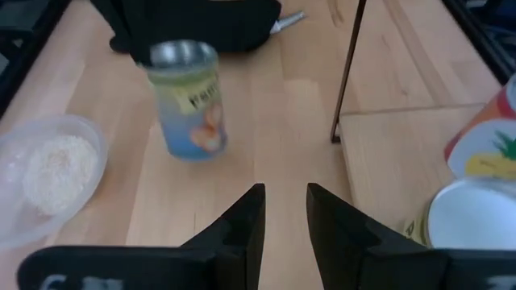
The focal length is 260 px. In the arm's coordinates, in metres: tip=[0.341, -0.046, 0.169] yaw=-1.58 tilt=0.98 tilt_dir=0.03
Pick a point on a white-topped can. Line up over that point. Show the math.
White-topped can: at (466, 218)
Going straight down, the gripper lands at: (284, 272)
Offset right in the picture: about 0.088 m
Offset up in the picture: about -0.004 m
Picture right, in the arm's axes = (cos(yaw), sin(yaw)) = (cos(-1.58), sin(-1.58)) = (-0.009, -1.000)
Picture up, in the arm's axes = (-sin(yaw), cos(yaw)) = (1.000, -0.009)
Move = offset right * picture right + offset up * picture up = 0.088 * (-0.009, -1.000) + (-0.004) * (1.000, -0.009) = (-0.005, -0.088) m
Target = tip + move = (0.341, -0.046) + (-0.005, -0.088) = (0.336, -0.134) m
Distance to move = sqrt((-0.005)^2 + (-0.088)^2) = 0.088 m
Already lined up (within 0.02 m)? 0.088 >= 0.02, so no
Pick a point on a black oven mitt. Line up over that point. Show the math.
Black oven mitt: at (230, 24)
Going straight down, the gripper lands at: (284, 272)
Offset right in the picture: about -0.065 m
Offset up in the picture: about 0.354 m
Picture right, in the arm's axes = (cos(yaw), sin(yaw)) = (cos(-1.58), sin(-1.58)) = (-0.009, -1.000)
Picture up, in the arm's axes = (-sin(yaw), cos(yaw)) = (1.000, -0.009)
Move = offset right * picture right + offset up * picture up = -0.065 * (-0.009, -1.000) + 0.354 * (1.000, -0.009) = (0.355, 0.062) m
Target = tip + move = (0.341, -0.046) + (0.355, 0.062) = (0.696, 0.016) m
Distance to move = sqrt(0.355^2 + 0.062^2) = 0.360 m
Already lined up (within 0.02 m)? 0.360 >= 0.02, so no
